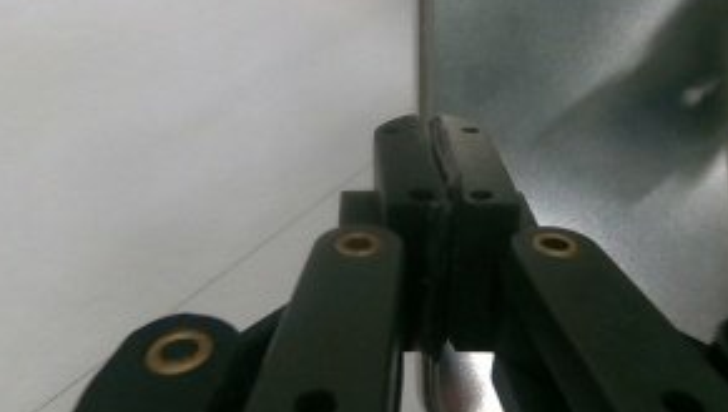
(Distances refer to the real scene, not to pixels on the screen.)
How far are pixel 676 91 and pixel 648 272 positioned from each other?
0.040m

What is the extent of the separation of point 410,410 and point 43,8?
28.8 cm

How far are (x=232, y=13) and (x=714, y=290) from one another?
284mm

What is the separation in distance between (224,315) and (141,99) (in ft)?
0.415

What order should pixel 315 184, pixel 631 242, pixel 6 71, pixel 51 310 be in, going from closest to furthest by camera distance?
pixel 631 242 → pixel 51 310 → pixel 315 184 → pixel 6 71

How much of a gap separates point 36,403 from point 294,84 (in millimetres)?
177

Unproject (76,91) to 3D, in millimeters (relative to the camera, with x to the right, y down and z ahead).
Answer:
(-138, -55, 269)

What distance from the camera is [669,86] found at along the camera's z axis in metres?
0.115

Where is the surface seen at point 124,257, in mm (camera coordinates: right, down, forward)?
(-92, 20, 215)

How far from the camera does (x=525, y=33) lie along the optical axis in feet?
0.403

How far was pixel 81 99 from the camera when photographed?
0.872 feet

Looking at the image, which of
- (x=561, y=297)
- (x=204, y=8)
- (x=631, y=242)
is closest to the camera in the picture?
(x=561, y=297)

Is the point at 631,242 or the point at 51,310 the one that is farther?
the point at 51,310

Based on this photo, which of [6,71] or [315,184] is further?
[6,71]

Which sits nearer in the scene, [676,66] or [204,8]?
[676,66]

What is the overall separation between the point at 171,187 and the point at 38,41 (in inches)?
4.98

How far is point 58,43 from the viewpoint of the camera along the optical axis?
0.289m

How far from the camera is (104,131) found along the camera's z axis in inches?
9.98

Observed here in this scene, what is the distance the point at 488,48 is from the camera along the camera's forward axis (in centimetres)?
12.2

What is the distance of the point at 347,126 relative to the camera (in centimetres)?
26.5

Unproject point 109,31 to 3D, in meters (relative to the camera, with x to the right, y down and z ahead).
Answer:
(-0.136, -0.093, 0.297)

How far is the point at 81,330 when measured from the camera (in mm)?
196

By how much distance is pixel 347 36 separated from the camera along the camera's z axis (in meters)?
0.309
